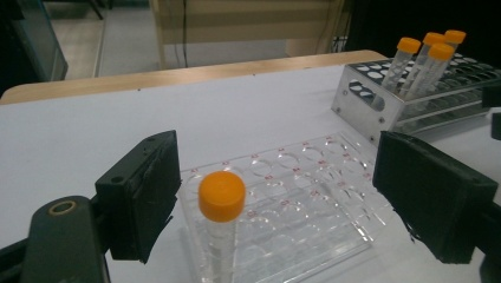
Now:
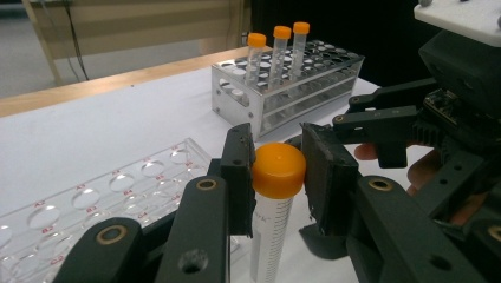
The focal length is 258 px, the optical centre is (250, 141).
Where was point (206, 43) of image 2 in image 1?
[293, 43]
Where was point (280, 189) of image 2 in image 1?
out of view
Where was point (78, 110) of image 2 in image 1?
[211, 90]
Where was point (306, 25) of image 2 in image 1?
[462, 34]
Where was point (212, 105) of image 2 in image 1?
[332, 104]
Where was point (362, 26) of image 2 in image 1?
[489, 41]
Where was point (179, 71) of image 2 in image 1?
[291, 67]
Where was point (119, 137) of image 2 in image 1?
[248, 119]
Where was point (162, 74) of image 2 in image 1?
[276, 68]
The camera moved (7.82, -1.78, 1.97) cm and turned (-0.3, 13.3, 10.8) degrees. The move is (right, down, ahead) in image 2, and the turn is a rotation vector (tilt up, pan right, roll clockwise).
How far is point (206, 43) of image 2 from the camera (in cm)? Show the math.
Match in image 1: (293, 43)
Lens distortion: small
Corrected for the turn = (293, 43) rotated by (0.3, -13.3, -10.8) degrees = (214, 41)
Parallax in x = 214 - 206 = 8 px, too small to triangulate
Depth: about 215.4 cm
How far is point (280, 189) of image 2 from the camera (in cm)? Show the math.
Match in image 1: out of view, so can't triangulate
Depth: about 9.2 cm
